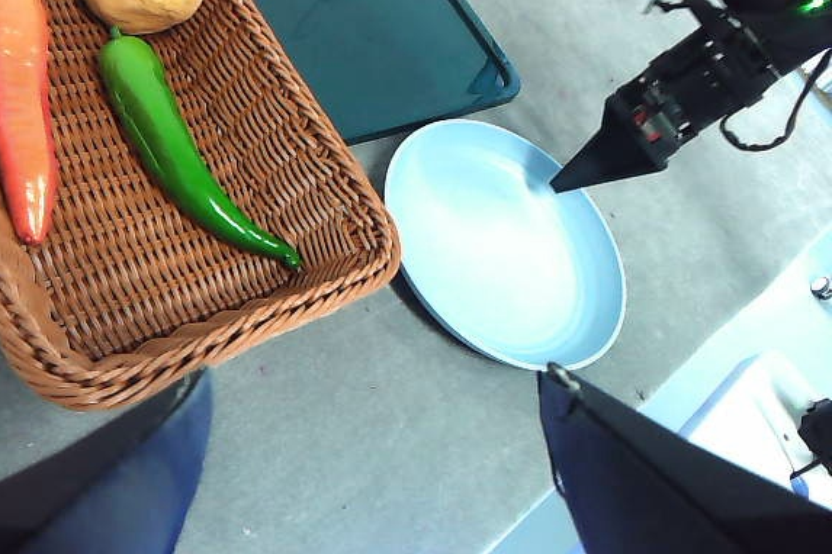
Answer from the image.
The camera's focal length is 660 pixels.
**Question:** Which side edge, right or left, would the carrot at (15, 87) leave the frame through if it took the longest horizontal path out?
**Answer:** right

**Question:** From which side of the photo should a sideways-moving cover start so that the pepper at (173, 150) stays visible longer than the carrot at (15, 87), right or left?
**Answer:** left

